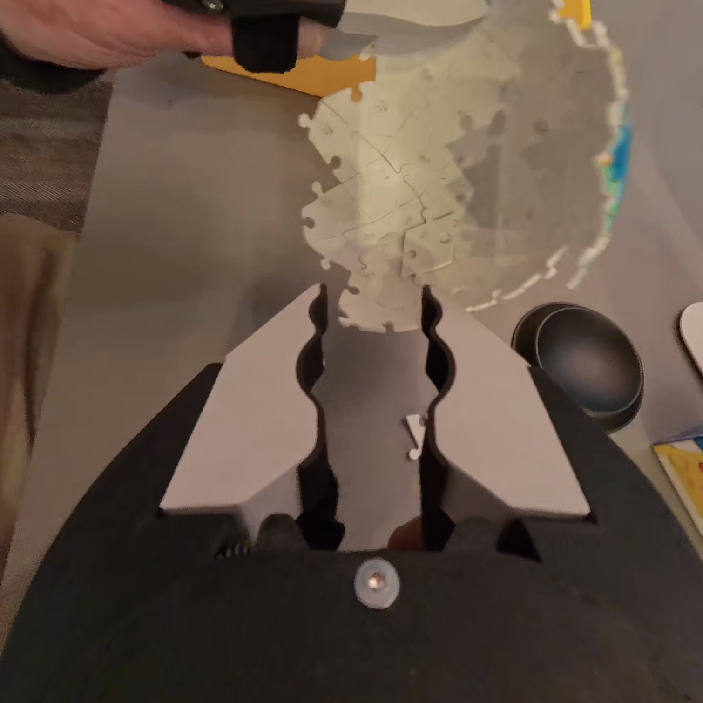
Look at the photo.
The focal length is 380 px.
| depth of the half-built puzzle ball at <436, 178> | 17.1 cm |
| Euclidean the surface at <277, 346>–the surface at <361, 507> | 13.0 cm |
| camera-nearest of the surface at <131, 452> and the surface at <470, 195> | the surface at <131, 452> |
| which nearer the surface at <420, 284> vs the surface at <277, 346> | the surface at <277, 346> |
